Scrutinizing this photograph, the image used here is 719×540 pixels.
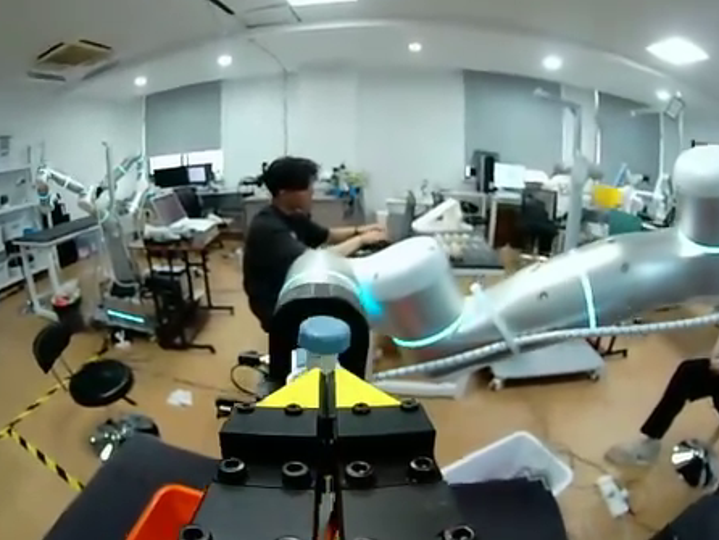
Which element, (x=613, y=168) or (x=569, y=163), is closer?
(x=569, y=163)

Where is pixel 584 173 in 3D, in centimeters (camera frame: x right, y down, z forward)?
(121.7, -48.1, 149.2)

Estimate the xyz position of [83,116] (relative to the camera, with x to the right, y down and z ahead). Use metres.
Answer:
(-4.046, -2.217, 3.444)

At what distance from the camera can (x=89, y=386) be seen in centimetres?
103.8

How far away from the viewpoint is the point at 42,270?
2.972 metres

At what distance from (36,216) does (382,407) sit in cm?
518.0

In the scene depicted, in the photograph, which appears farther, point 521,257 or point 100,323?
point 521,257

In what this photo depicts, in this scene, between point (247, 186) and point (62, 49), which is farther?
point (247, 186)

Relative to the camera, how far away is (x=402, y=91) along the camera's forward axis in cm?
439.5

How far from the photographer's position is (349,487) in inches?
2.65

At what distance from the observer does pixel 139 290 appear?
2.098 metres

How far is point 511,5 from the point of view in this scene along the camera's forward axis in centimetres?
211.2

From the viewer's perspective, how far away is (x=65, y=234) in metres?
2.052

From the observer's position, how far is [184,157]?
4.916 meters

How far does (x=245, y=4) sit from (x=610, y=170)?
5.704m

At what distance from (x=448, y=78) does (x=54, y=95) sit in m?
5.703

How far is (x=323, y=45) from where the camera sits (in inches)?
131.06

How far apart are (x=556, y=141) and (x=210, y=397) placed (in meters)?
5.507

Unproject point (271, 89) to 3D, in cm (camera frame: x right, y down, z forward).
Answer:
(-127.6, -270.4, 450.3)

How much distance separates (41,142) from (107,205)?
2.445 metres

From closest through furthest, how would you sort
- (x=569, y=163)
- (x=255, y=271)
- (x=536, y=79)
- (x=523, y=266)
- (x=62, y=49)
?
1. (x=255, y=271)
2. (x=569, y=163)
3. (x=62, y=49)
4. (x=523, y=266)
5. (x=536, y=79)

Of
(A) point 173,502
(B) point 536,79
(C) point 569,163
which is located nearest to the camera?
(A) point 173,502

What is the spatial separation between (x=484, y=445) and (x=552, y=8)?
10.761 feet
